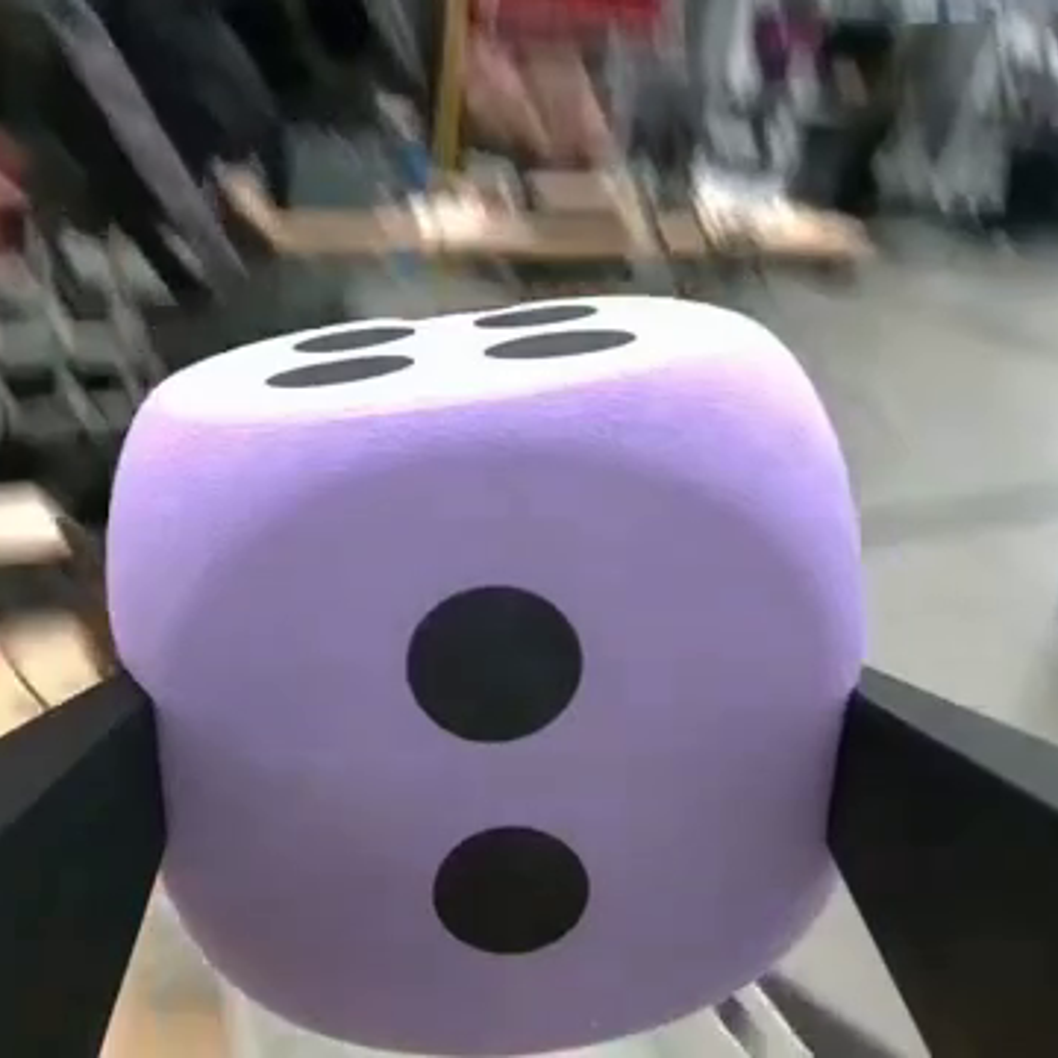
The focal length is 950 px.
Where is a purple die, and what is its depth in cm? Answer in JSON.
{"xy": [486, 545], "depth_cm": 8.8}
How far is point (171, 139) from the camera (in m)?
0.265
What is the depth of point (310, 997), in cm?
9.9
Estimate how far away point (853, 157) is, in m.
5.788
